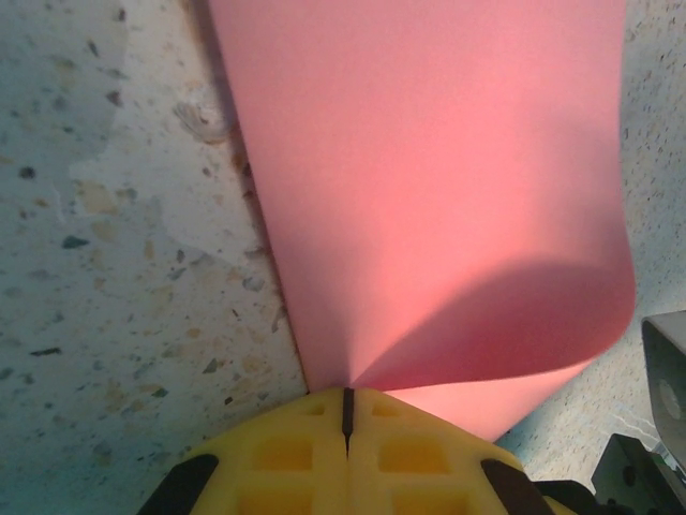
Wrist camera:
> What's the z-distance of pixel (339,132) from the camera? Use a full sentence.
Looking through the camera, pixel (339,132) is about 7 centimeters away.
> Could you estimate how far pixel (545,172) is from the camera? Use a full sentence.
In camera coordinates, pixel (545,172) has a depth of 12 centimeters.
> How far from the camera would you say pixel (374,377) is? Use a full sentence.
The estimated depth of pixel (374,377) from the camera is 10 centimeters.
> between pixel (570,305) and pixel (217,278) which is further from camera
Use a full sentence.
Comparing how far pixel (570,305) and pixel (217,278) are from the camera, the farther is pixel (570,305).
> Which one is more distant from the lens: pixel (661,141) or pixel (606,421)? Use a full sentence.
Comparing pixel (606,421) and pixel (661,141), the more distant object is pixel (606,421).
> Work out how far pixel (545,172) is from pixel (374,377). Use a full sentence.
Between pixel (545,172) and pixel (374,377), the distance is 7 centimeters.
